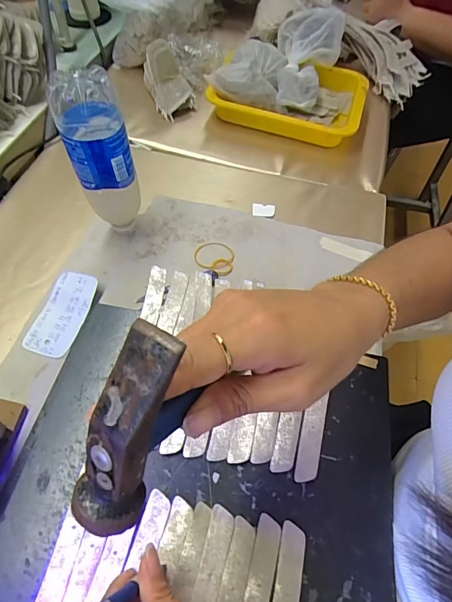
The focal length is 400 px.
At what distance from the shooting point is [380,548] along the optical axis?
0.309 m

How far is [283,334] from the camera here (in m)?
0.182

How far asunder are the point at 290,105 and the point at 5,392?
58.5cm

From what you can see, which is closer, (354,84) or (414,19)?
(354,84)

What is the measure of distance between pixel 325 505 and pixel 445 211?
132.1cm

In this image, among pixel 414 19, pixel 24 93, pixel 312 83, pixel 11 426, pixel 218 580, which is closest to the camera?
pixel 218 580

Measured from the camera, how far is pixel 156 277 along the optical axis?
431 mm

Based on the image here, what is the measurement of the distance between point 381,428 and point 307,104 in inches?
21.20

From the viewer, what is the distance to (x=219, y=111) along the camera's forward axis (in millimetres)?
656

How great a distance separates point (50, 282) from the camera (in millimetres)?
483

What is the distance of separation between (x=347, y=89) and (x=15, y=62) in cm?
55.2

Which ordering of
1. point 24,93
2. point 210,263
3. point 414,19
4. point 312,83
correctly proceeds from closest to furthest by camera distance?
point 210,263
point 24,93
point 312,83
point 414,19

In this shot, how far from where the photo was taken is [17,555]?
0.965 feet

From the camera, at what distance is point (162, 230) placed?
533mm

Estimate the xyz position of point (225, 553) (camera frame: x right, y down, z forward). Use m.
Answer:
(0.000, 0.191, 0.299)

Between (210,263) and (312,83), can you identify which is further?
(312,83)

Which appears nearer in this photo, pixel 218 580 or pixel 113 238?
pixel 218 580

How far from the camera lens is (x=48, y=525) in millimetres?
306

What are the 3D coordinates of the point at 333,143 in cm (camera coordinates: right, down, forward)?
(17.6, -25.7, 64.5)

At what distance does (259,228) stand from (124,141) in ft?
0.697

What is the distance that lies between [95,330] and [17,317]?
0.123 metres

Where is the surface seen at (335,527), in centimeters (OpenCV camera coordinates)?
(8.7, 17.9, 31.3)

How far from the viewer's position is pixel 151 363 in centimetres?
13.7
